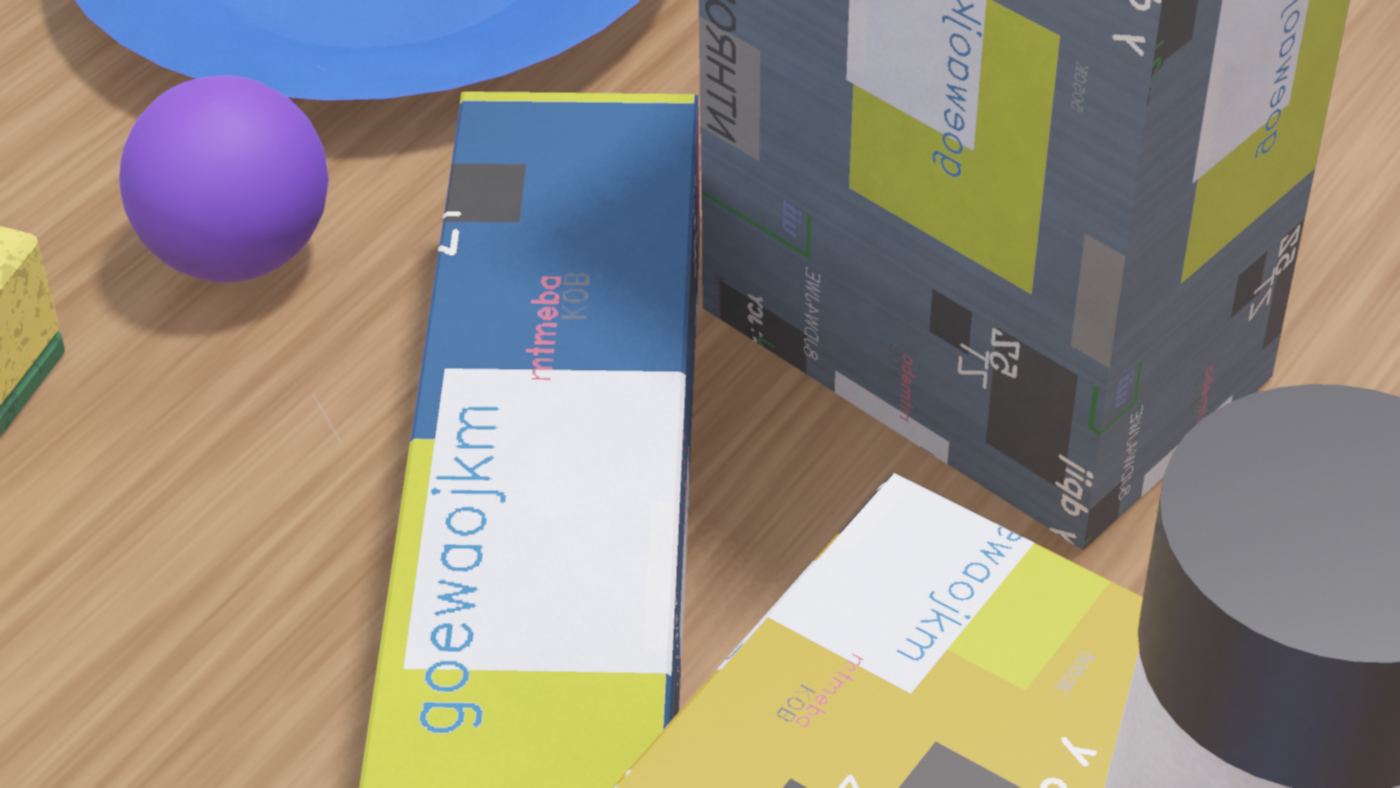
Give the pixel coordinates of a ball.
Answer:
[223,179]

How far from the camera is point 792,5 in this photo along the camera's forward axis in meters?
0.484

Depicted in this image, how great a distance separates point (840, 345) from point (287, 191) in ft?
0.392

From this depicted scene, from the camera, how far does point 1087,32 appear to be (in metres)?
0.433

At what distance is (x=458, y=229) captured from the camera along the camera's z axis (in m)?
0.522

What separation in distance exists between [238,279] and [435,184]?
56mm

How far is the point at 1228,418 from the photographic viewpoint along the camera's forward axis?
0.219 metres

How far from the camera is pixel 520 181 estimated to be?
20.92 inches

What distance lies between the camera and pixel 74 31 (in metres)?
0.633

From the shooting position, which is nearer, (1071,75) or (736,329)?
(1071,75)

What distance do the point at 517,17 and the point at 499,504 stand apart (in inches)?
7.30

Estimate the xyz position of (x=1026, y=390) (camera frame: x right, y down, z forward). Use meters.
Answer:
(0.062, -0.001, 0.498)

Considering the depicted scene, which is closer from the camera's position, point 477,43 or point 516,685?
point 516,685

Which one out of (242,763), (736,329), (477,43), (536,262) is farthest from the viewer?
(477,43)

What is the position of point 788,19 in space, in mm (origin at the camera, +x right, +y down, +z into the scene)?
(16, -70, 487)

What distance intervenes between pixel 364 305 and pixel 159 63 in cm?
8.3

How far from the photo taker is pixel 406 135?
1.983 ft

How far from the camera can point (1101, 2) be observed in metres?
0.427
